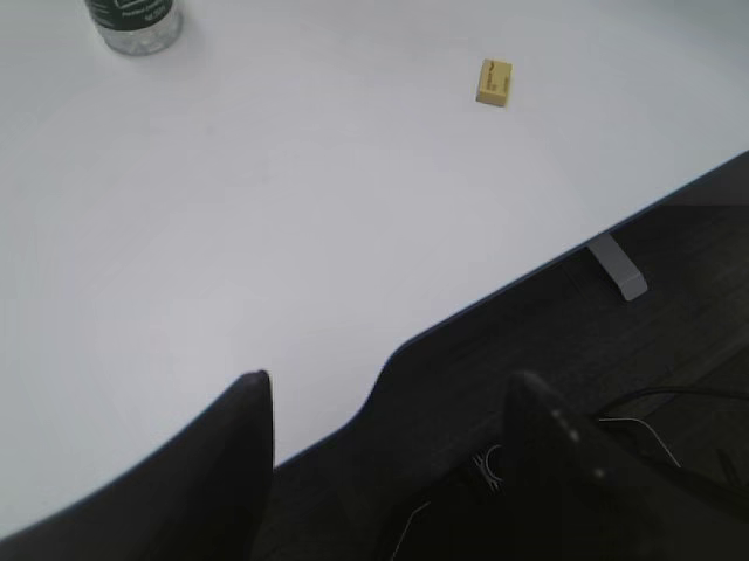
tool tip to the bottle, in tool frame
165 millimeters left, 80 millimeters up, 325 millimeters forward

